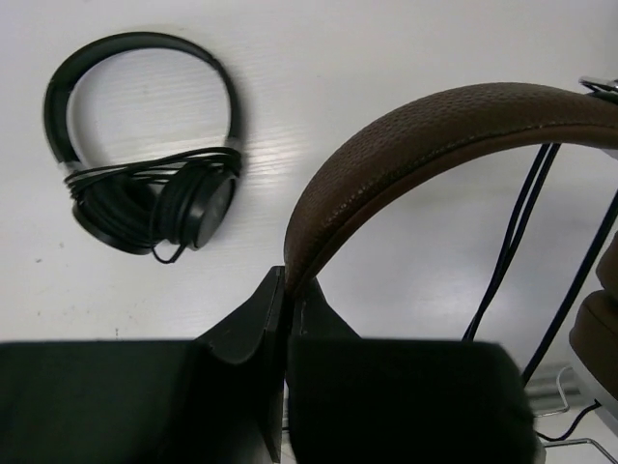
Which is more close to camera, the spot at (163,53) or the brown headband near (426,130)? brown headband near (426,130)
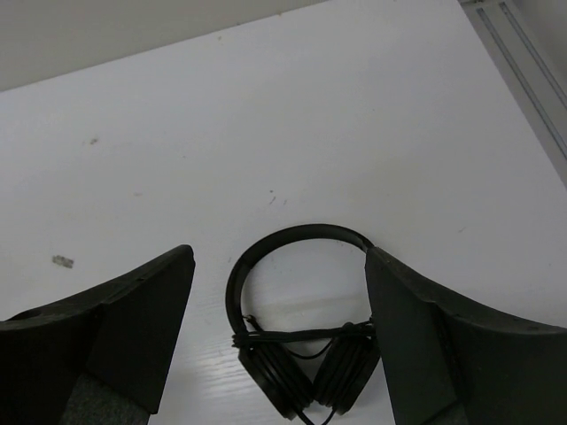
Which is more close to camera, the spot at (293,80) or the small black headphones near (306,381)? small black headphones near (306,381)
